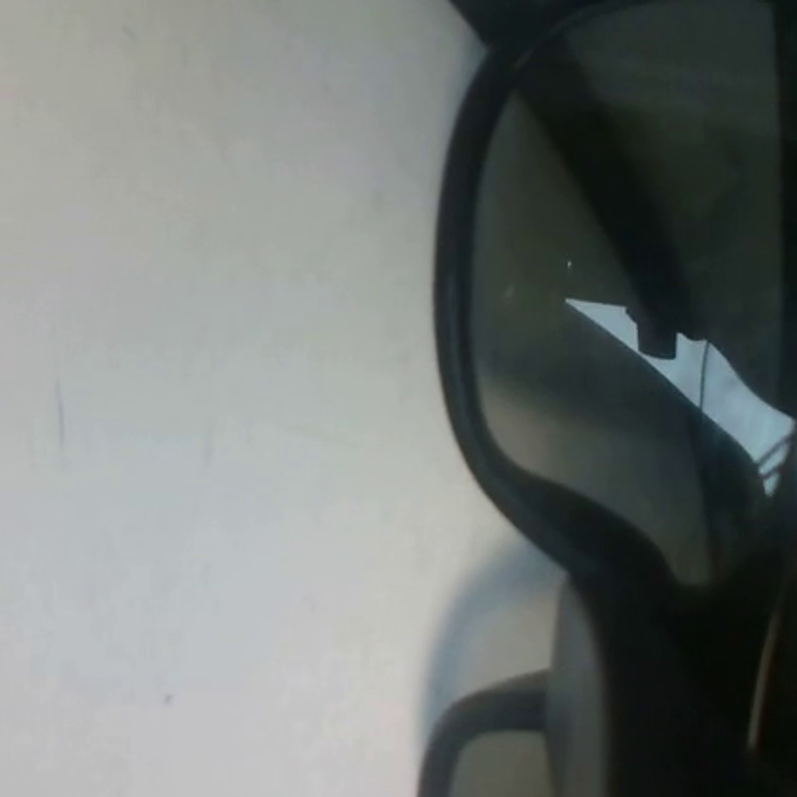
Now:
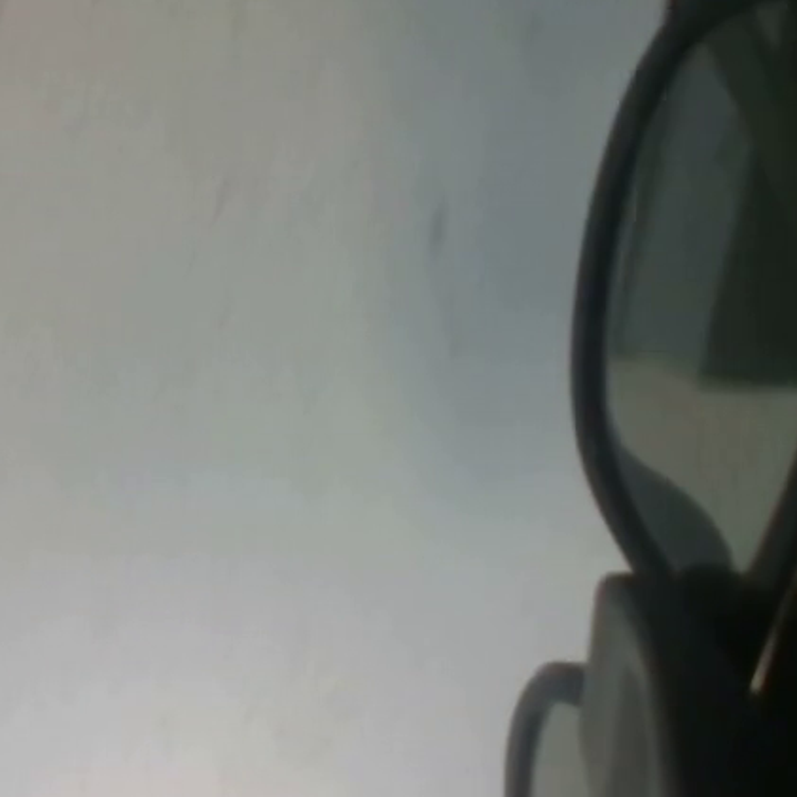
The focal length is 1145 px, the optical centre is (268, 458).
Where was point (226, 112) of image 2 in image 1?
out of view
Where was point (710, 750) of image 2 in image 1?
on the gripper
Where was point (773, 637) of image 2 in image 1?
on the gripper
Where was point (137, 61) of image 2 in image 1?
out of view
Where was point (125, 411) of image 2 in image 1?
out of view
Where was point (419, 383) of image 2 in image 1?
out of view
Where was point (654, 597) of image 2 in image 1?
on the gripper
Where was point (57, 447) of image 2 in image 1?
out of view
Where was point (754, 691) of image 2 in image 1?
on the gripper
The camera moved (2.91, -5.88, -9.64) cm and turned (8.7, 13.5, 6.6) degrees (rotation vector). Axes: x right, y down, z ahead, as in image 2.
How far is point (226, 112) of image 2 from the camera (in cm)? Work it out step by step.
In image 1: out of view, so can't triangulate
Estimated depth ~ 20.7 cm
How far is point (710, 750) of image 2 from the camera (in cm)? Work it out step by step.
In image 1: it moves with the camera, so can't triangulate
Estimated depth ~ 8.6 cm
